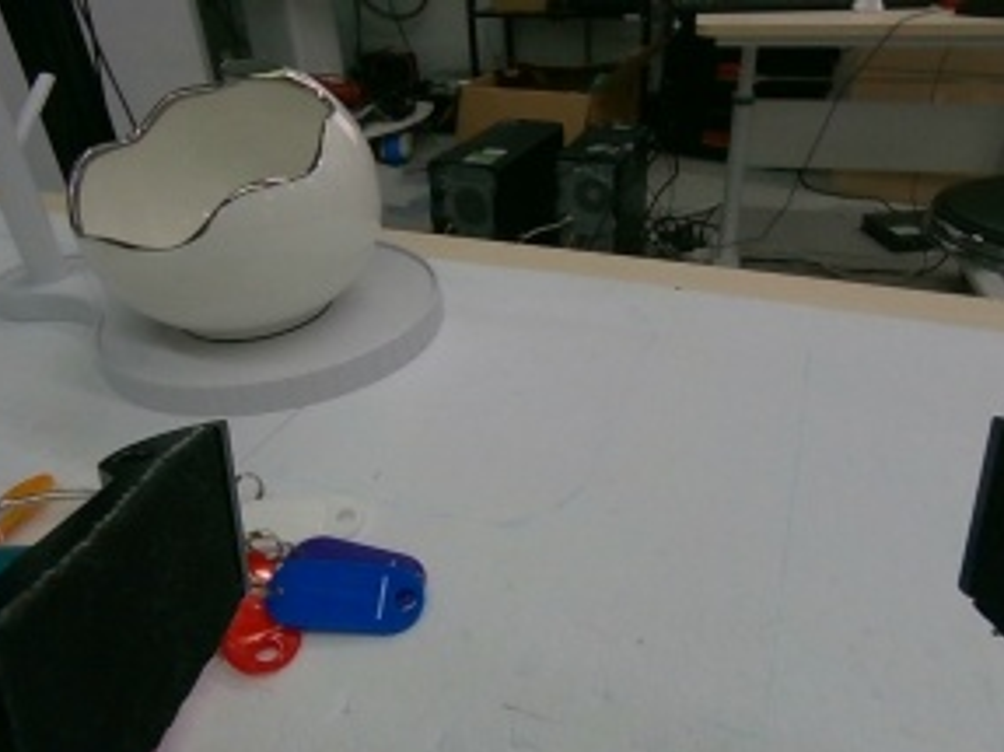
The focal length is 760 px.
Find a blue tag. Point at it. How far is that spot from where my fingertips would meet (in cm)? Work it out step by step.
Where the fingertips would meet: pixel (581, 463), depth ≈ 11.2 cm
Blue tag: pixel (344, 585), depth ≈ 22.4 cm
Ahead = object depth - fingertip depth = 22.4 - 11.2 = 11.2 cm
Right of the fingertips ≈ -6.1 cm
Down from the fingertips ≈ 4.3 cm
Total distance = √(ahead² + right² + down²) = √(11.2² + (-6.1)² + 4.3²) = 13.5 cm
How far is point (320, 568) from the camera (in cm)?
22.8
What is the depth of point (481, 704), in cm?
20.4
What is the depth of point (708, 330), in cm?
36.6
